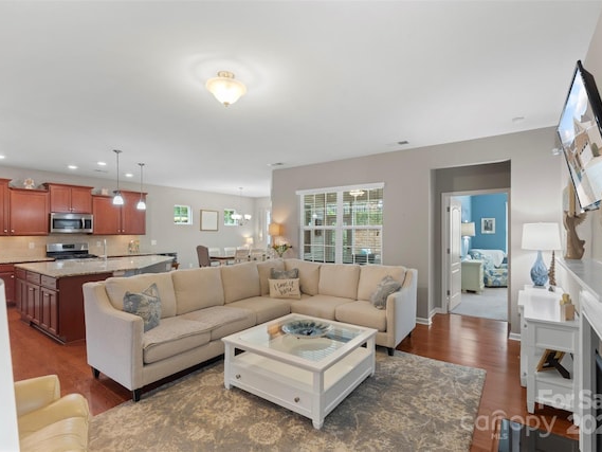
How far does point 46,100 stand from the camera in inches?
118

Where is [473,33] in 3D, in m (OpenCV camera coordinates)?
(1.11, -1.23, 1.95)

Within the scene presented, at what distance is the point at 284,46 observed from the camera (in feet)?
6.94

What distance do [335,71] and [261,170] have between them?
13.7 ft

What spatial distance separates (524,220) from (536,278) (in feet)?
2.61

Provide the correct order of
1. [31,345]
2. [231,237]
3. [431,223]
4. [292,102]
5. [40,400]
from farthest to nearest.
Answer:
[231,237] → [431,223] → [31,345] → [292,102] → [40,400]

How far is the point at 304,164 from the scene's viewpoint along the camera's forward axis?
19.4 feet

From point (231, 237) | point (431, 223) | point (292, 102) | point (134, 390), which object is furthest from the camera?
point (231, 237)

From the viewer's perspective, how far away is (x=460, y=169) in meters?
4.84

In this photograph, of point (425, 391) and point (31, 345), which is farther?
point (31, 345)

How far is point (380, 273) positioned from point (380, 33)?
2845 millimetres

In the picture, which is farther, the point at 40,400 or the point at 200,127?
the point at 200,127

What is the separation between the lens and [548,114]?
3.23 meters

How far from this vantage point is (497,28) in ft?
6.24

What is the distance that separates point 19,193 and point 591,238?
808 cm

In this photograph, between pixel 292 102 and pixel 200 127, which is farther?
pixel 200 127

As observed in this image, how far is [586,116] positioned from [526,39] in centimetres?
103

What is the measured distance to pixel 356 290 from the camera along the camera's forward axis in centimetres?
417

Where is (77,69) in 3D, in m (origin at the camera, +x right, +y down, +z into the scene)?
(-1.73, -1.22, 2.45)

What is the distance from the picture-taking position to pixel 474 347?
141 inches

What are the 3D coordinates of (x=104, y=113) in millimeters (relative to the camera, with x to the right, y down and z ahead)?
(-2090, -1192, 3340)

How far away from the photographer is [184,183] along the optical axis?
7.98 m

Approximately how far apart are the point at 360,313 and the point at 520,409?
1.61 metres
